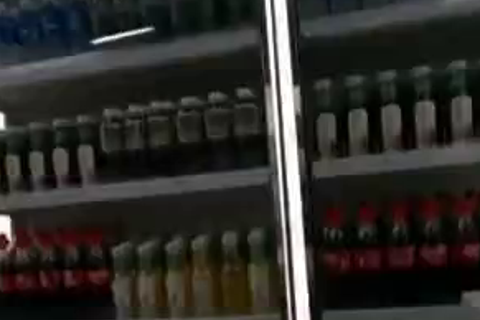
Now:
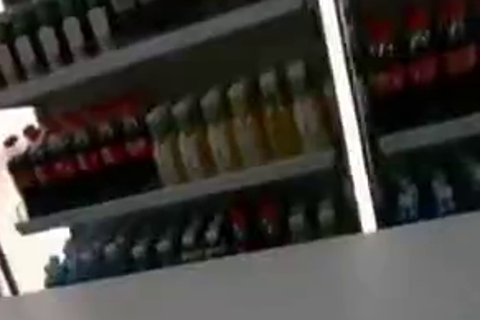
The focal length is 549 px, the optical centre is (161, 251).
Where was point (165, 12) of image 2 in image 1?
[147, 162]
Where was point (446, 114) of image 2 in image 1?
[383, 302]
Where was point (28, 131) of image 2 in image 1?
out of view
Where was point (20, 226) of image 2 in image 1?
out of view
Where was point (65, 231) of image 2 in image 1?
out of view
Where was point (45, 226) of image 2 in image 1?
out of view
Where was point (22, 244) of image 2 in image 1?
out of view
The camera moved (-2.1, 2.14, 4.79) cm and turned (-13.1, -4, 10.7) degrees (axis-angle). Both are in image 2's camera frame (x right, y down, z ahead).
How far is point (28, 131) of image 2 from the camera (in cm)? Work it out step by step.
Same point in image 1: out of view, so can't triangulate
Depth ≈ 155.7 cm
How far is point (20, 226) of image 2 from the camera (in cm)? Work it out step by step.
Same point in image 1: out of view, so can't triangulate
Depth ≈ 157.6 cm
